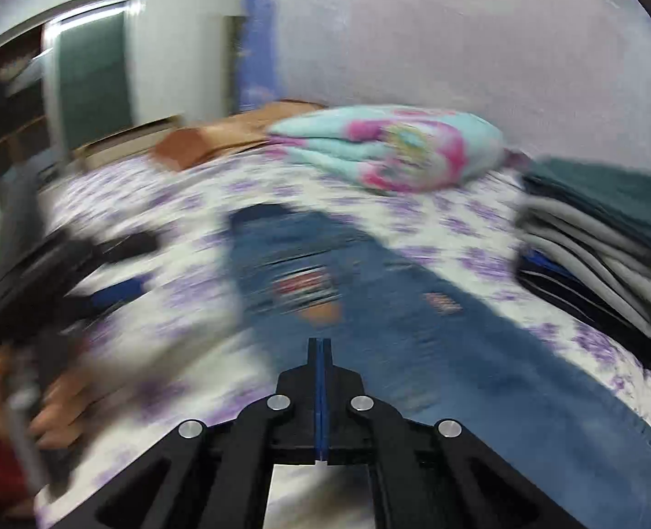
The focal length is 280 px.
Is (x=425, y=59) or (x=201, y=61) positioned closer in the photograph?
(x=425, y=59)

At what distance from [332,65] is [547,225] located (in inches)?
34.82

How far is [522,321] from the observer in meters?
0.206

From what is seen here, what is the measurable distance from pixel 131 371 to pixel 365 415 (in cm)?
17.6

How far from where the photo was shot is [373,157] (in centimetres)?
41.6

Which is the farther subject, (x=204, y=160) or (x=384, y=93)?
(x=384, y=93)

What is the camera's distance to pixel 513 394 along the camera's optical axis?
138 mm

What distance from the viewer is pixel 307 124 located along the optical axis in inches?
21.41

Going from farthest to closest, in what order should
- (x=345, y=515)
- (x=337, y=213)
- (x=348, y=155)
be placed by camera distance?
(x=348, y=155)
(x=337, y=213)
(x=345, y=515)

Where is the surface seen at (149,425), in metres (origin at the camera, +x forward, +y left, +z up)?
(0.132, 0.112, -0.101)

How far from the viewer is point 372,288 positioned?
0.227 m

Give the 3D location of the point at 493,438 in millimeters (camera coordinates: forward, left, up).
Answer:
(116, -97, -97)

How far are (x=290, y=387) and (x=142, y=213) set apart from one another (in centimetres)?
42.8

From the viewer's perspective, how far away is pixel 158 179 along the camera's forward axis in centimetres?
51.8

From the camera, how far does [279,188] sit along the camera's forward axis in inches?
16.84

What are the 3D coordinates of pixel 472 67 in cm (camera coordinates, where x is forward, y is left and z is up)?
(51.3, -37.4, 50.5)

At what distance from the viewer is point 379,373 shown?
160mm

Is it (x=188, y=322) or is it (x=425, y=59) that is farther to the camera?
(x=425, y=59)

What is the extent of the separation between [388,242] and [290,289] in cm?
13.1

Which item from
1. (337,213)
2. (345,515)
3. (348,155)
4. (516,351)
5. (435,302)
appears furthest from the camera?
(348,155)

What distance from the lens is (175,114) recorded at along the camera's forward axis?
1.270 meters

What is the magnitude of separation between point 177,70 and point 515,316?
5.800 feet

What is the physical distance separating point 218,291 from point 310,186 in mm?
265
